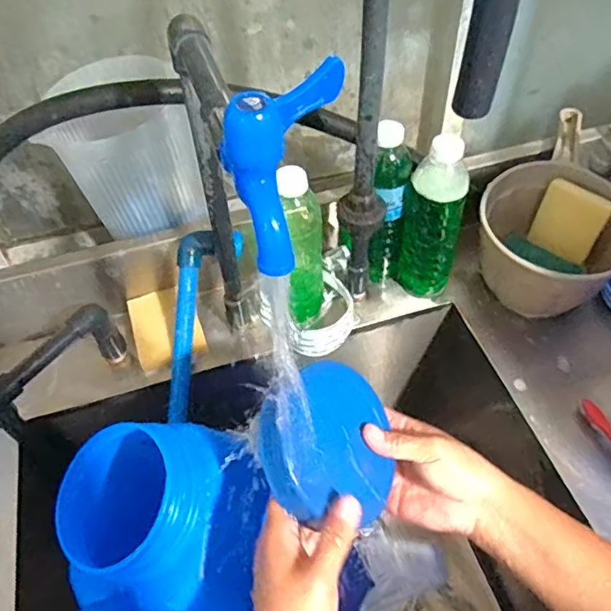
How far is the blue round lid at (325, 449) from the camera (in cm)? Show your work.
Edges: (314, 362), (314, 528)
Physical size ≈ 12.2 cm
Apparent size = 528 − 362 = 166 px
Focal length ≈ 560 px
Depth = focal length × physical size ÷ apparent size = 560 × 12.2 ÷ 166 = 41.2 cm
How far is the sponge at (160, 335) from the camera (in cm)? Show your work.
Edges: (142, 295), (164, 367)
Physical size ≈ 9.0 cm
Apparent size = √((164 − 142)² + (367 − 295)²) = 75 px
Depth = focal length × physical size ÷ apparent size = 560 × 9.0 ÷ 75 = 67.2 cm
